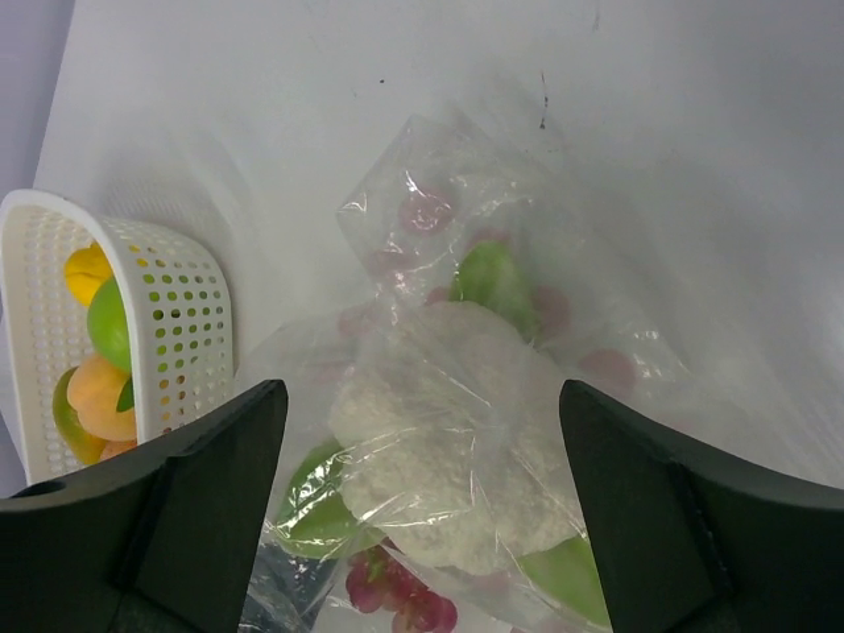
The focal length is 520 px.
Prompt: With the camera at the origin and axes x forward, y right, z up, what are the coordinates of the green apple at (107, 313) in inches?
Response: (13.2, -8.2, 0.2)

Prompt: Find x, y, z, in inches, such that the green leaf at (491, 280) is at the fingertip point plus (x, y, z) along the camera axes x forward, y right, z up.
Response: (3.6, 1.2, 1.5)

